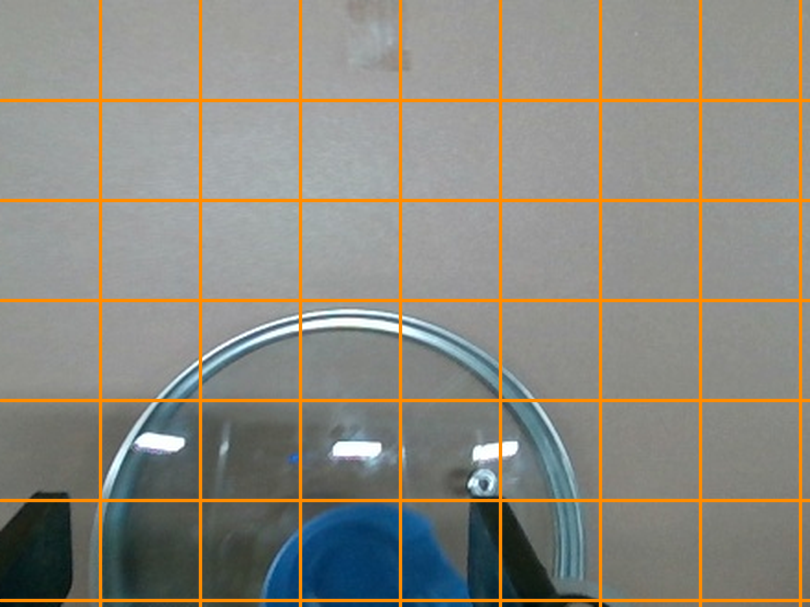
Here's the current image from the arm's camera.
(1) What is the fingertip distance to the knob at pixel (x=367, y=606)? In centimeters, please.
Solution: 5.8
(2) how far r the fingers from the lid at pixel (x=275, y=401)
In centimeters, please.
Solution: 8.8
